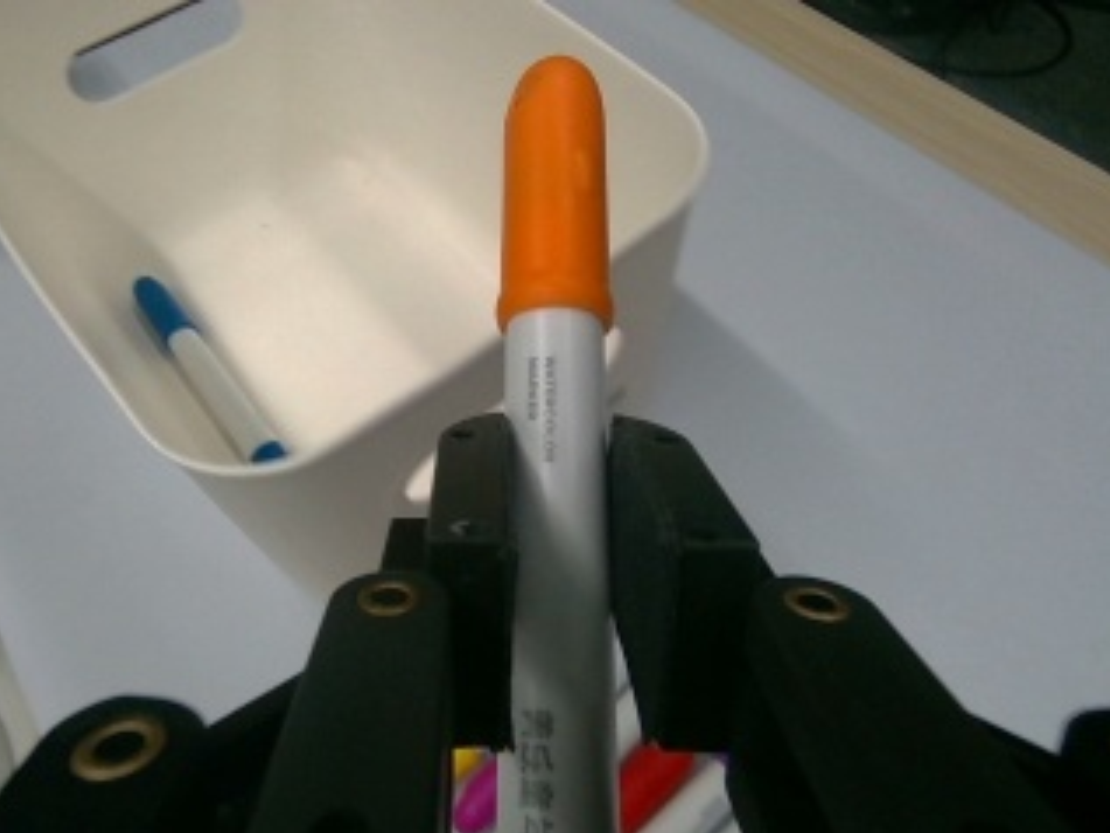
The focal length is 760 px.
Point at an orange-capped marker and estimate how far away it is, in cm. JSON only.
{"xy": [551, 124], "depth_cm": 12.4}
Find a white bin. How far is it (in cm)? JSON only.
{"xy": [278, 180], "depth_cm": 40.9}
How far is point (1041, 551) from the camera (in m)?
0.300
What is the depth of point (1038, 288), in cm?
36.3
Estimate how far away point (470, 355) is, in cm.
18.4
